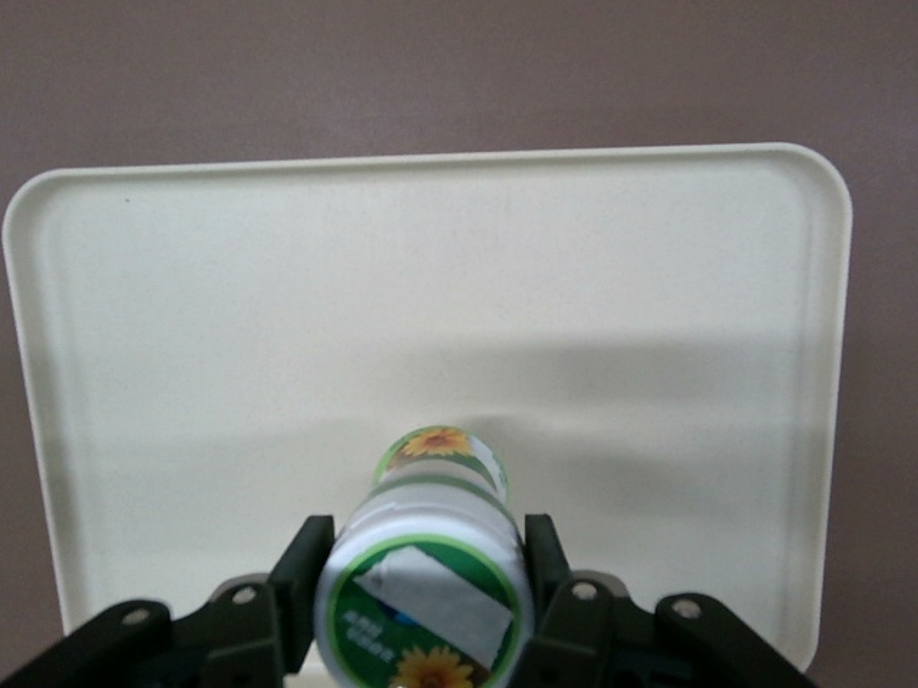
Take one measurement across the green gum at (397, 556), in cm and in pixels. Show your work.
Real size ≈ 4.4 cm
Edge pixels: (330, 556), (521, 556)
Size in pixels = 521 - 330 = 191 px
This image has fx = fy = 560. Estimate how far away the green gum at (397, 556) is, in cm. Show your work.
Depth = focal length * real size / size in pixels = 560 * 4.4 / 191 = 12.9 cm
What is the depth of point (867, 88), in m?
0.243
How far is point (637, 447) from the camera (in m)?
0.271
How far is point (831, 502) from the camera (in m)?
0.273
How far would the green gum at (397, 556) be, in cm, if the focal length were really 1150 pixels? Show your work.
Depth = focal length * real size / size in pixels = 1150 * 4.4 / 191 = 26.5 cm
